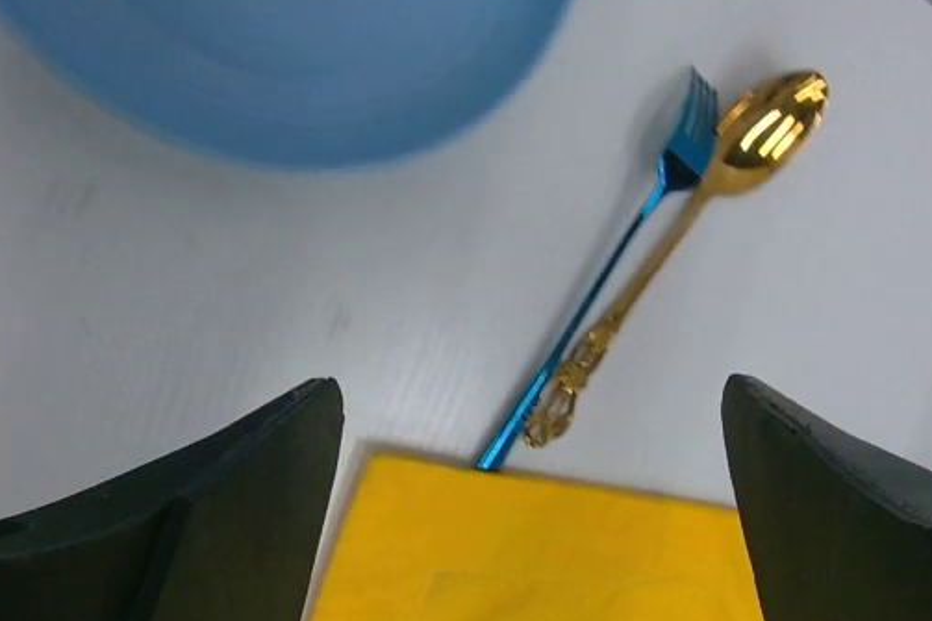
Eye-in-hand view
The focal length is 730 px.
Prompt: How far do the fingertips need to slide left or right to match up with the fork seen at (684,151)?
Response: About 6.4 centimeters right.

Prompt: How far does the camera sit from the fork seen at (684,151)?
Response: Roughly 30.2 centimeters.

